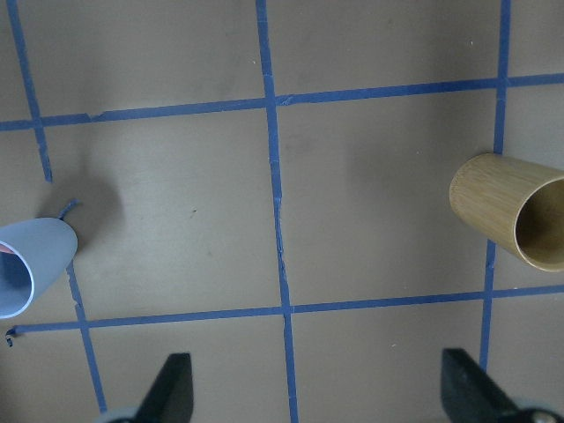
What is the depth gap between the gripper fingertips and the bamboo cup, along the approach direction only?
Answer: 18.4 cm forward.
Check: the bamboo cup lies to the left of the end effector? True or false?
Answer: false
